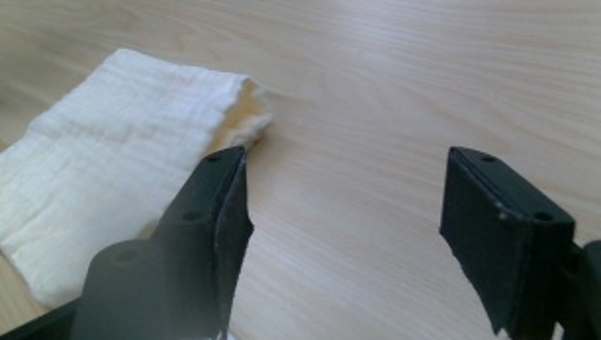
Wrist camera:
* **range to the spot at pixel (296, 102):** 25.0 cm
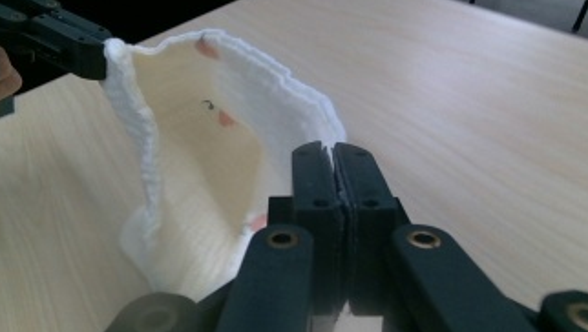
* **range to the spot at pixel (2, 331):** 26.8 cm
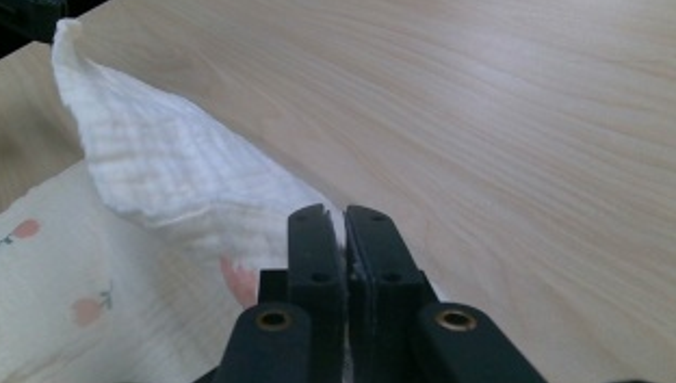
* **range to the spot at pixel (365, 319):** 8.1 cm
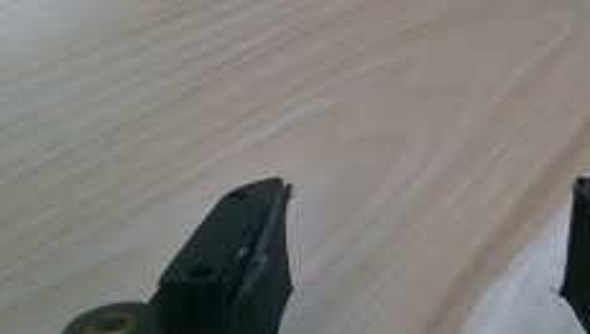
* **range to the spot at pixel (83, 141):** 16.2 cm
